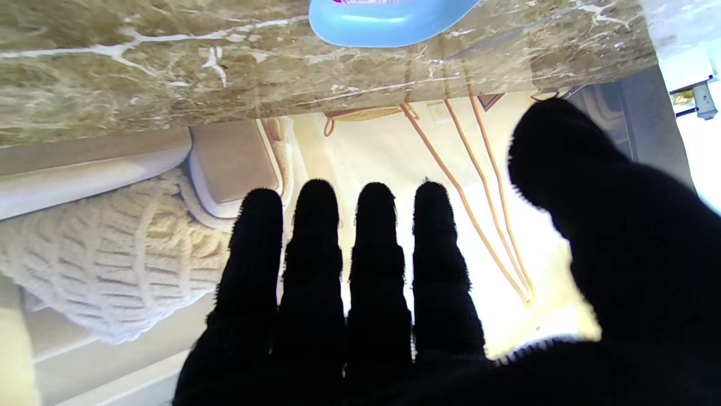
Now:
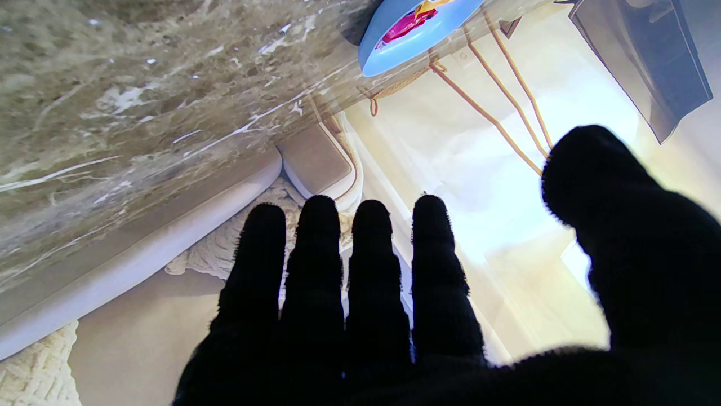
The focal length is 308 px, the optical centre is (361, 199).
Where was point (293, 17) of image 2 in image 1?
out of view
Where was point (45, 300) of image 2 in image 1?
out of view
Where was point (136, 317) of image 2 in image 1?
out of view
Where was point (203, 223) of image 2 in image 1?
[38, 197]
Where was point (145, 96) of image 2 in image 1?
out of view
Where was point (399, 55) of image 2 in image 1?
[367, 34]
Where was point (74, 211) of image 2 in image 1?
out of view
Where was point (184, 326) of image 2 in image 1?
out of view
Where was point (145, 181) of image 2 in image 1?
out of view
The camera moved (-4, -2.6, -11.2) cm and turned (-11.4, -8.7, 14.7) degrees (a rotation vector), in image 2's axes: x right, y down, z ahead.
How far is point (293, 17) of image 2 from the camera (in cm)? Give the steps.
In image 1: out of view, so can't triangulate
Depth ~ 18.6 cm
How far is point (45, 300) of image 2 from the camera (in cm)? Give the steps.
In image 1: out of view, so can't triangulate
Depth ~ 41.0 cm
